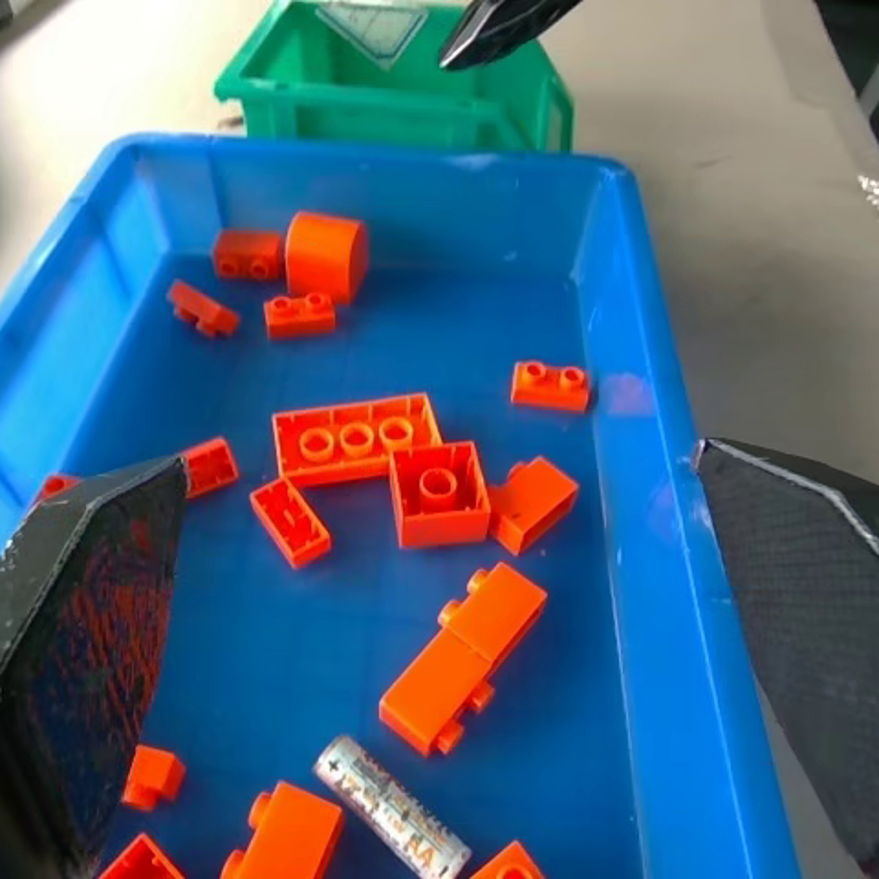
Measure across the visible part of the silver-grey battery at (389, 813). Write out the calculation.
True size ≈ 1.3 cm
Opposite edges: (374, 830), (409, 793)
Size in pixels = sqrt((409 - 374)^2 + (830 - 793)^2) = 51 px
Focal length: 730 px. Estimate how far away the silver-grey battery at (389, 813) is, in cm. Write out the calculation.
Depth = focal length * true size / size in pixels = 730 * 1.3 / 51 = 18.6 cm
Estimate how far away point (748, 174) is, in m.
0.41
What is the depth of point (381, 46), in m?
0.39
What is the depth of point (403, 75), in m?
0.40
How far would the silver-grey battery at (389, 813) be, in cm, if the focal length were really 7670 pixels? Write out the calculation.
Depth = focal length * true size / size in pixels = 7670 * 1.3 / 51 = 195.5 cm
